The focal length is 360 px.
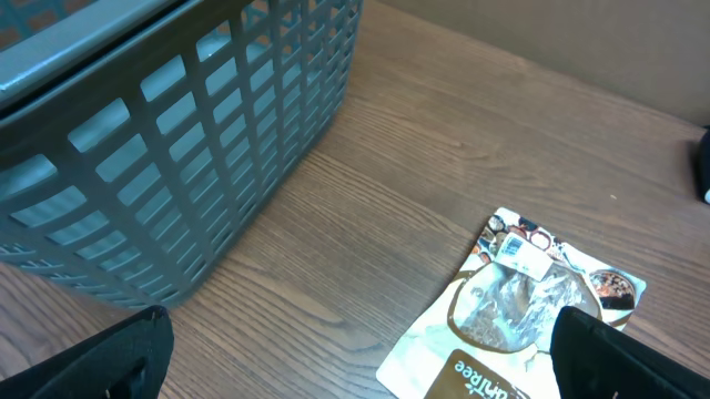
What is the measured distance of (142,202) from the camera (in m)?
0.210

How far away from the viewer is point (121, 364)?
0.074 m

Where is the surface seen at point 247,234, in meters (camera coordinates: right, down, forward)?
(-0.118, 0.036, 0.390)

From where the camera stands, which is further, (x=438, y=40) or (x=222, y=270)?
(x=438, y=40)

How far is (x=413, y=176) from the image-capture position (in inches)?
17.70

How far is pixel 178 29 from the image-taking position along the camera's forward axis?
6.47 inches

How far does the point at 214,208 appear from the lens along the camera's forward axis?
0.943 feet

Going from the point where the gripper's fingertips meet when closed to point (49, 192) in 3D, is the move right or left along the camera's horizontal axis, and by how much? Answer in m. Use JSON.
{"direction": "left", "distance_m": 0.133}

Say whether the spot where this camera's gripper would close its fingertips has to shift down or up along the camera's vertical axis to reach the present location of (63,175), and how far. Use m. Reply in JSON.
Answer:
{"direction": "up", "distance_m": 0.045}

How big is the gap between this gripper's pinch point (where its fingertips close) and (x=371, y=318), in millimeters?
267

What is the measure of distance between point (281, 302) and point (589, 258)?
32.0 centimetres

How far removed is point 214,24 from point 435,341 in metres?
0.303

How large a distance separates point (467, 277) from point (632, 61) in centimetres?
46.1

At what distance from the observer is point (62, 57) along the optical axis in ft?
0.417

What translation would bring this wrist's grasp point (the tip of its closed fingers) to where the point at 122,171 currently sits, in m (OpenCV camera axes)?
(-0.128, -0.050, 0.102)

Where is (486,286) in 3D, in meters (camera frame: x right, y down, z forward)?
(0.127, 0.084, 0.352)

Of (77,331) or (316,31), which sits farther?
(77,331)

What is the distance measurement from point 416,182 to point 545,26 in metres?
0.369

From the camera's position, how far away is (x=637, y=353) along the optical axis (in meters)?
0.068

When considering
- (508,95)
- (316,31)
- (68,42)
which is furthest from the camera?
(508,95)

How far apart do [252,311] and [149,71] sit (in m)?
0.246

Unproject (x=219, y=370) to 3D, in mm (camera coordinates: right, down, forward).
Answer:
(-121, 150, 315)

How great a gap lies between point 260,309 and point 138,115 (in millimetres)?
228

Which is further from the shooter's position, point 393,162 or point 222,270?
point 393,162

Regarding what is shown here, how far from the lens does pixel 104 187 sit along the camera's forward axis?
17.8cm

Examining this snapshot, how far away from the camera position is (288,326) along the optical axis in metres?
0.340

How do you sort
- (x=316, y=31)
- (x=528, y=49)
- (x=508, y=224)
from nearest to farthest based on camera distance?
(x=316, y=31) < (x=508, y=224) < (x=528, y=49)
